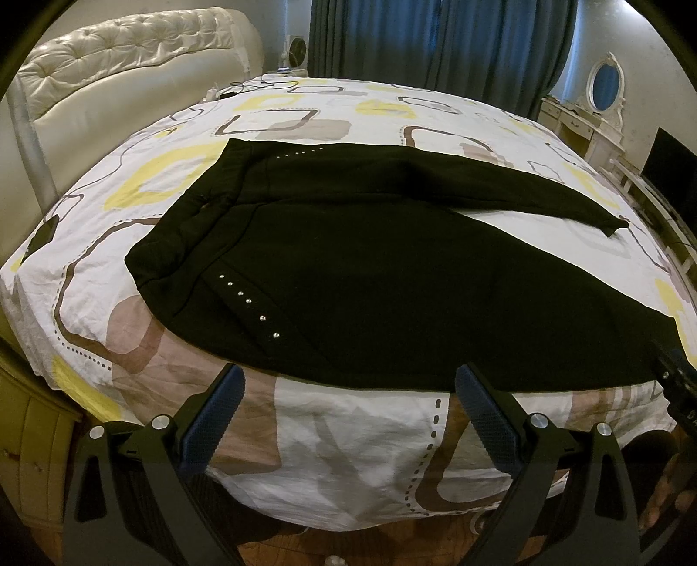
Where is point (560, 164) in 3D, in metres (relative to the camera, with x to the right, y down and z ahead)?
(0.728, -0.439, 0.625)

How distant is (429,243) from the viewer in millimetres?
263

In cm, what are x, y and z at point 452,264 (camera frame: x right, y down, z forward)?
(10.1, -2.7, 24.7)

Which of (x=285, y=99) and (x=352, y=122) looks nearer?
(x=352, y=122)

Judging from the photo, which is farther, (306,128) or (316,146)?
(306,128)

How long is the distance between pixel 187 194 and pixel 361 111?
1.920 feet

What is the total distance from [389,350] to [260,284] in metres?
0.112

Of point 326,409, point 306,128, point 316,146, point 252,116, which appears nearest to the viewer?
point 326,409

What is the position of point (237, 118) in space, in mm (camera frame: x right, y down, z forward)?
(-316, -489, 590)

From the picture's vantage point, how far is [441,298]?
0.221 meters

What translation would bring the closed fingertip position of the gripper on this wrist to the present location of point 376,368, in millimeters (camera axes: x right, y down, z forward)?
(19, 18, 51)

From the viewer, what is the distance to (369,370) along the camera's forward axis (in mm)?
180

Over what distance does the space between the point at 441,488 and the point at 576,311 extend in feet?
0.789

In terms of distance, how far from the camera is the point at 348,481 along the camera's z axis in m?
0.186

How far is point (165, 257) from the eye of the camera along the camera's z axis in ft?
0.707

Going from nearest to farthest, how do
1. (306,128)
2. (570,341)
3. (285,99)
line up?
(570,341), (306,128), (285,99)

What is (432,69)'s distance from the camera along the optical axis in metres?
1.972

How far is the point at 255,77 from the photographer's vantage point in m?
1.112

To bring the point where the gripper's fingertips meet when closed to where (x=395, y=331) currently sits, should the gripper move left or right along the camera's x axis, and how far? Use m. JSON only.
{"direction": "right", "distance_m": 0.035}

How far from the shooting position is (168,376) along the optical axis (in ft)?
0.567

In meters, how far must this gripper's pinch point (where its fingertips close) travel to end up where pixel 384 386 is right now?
0.059

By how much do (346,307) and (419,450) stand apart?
12.6 centimetres

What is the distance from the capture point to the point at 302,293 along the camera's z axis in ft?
0.681

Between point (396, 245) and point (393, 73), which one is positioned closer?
point (396, 245)

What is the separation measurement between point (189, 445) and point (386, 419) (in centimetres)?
13.9

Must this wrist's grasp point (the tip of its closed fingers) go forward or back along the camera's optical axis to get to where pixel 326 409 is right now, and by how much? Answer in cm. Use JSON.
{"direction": "forward", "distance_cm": 4.1}

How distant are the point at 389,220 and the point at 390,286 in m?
0.093
